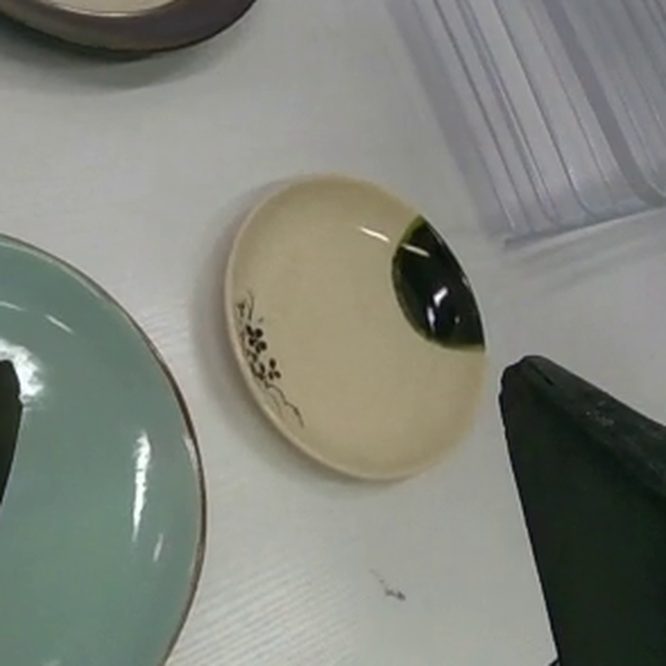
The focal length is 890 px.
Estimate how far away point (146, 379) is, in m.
0.353
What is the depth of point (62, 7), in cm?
39.2
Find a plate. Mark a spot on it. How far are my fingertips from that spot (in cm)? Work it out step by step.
Where the fingertips would meet: at (259, 365), depth ≈ 14.9 cm
Plate: at (356, 329), depth ≈ 44.0 cm
Forward = object depth - fingertip depth = 44.0 - 14.9 = 29.1 cm
Right of the fingertips ≈ 3.7 cm
Down from the fingertips ≈ 1.4 cm
Straight-line distance = sqrt(forward^2 + right^2 + down^2) = sqrt(29.1^2 + 3.7^2 + 1.4^2) = 29.4 cm
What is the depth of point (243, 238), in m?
0.408
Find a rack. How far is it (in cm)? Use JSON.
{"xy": [617, 19], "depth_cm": 69.0}
